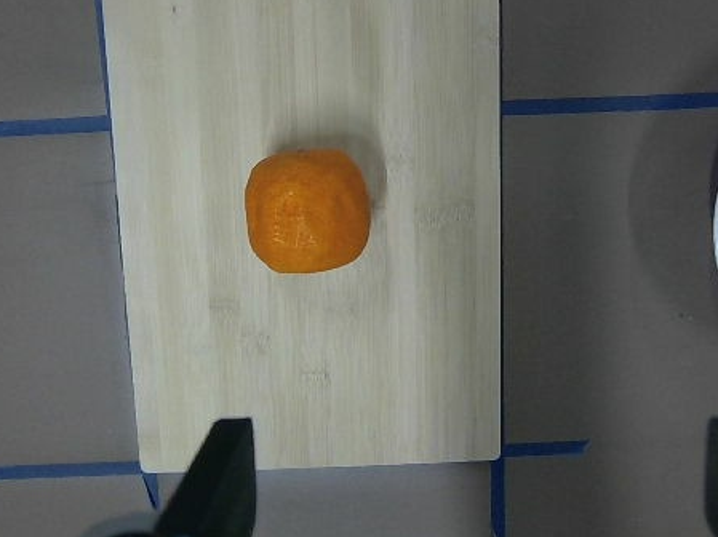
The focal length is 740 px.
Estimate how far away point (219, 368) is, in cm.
48.2
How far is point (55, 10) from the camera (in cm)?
45.8
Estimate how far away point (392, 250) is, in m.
0.474
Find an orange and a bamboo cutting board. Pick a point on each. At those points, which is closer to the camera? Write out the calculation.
Orange: pixel (307, 200), depth: about 40.1 cm
Bamboo cutting board: pixel (365, 361), depth: about 48.5 cm
Comparison: 40.1 < 48.5
Closer: orange
